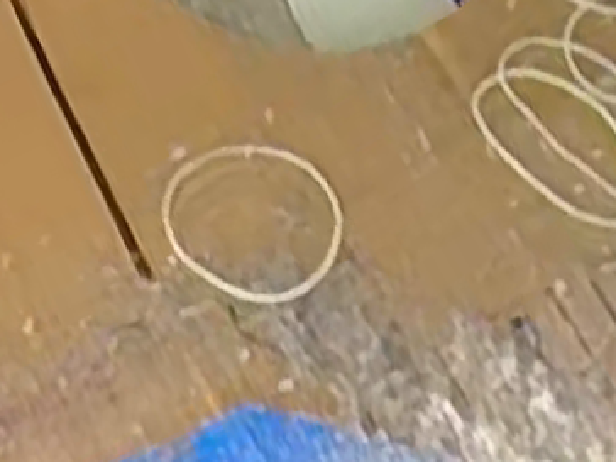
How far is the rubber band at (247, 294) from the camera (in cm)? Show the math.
Edges: (161, 224), (344, 224)
Actual size ~ 5.9 cm
Size in the image = 344 - 161 = 183 px
Focal length ~ 1340 px
Depth = focal length * actual size / size in the image = 1340 * 5.9 / 183 = 43.2 cm
